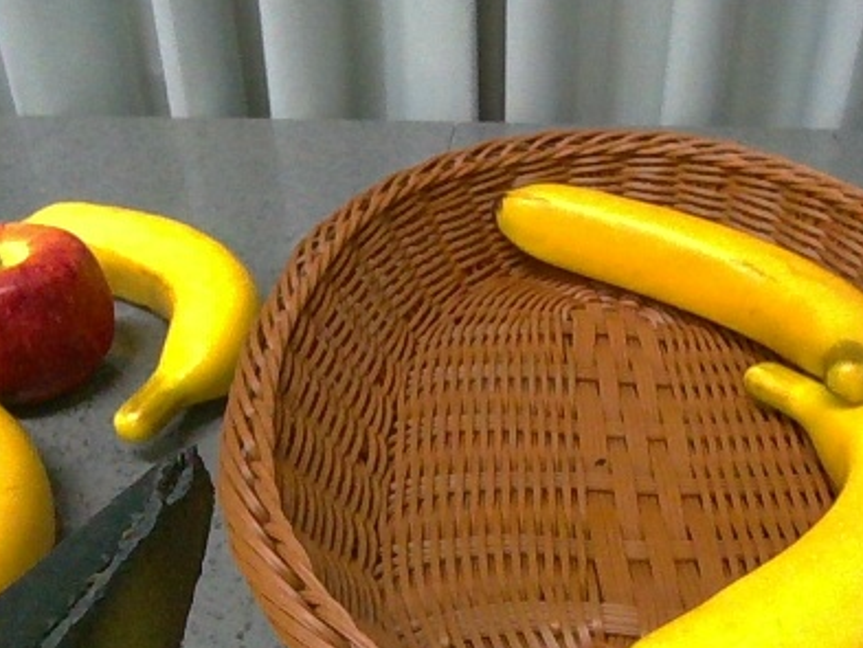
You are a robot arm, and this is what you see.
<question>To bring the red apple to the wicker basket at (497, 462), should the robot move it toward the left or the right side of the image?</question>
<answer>right</answer>
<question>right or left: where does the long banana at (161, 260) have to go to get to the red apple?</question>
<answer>left</answer>
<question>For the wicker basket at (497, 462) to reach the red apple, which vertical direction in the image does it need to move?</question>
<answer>up</answer>
